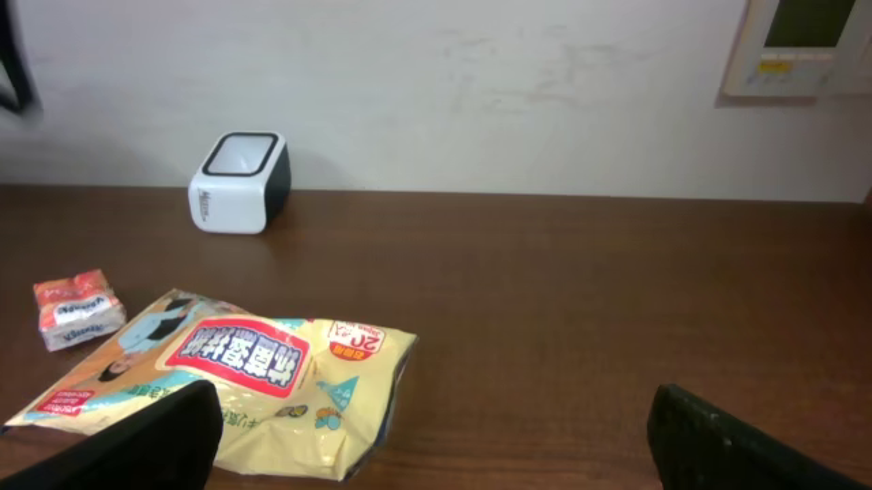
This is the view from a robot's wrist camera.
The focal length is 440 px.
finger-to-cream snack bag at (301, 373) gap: 216 millimetres
